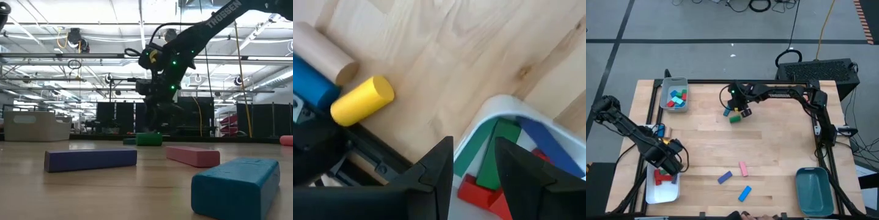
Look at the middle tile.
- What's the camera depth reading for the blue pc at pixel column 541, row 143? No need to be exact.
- It's roughly 0.16 metres from the lens.
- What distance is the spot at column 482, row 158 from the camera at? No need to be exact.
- About 0.20 metres from the camera.
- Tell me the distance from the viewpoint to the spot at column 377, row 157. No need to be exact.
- Approximately 0.22 metres.
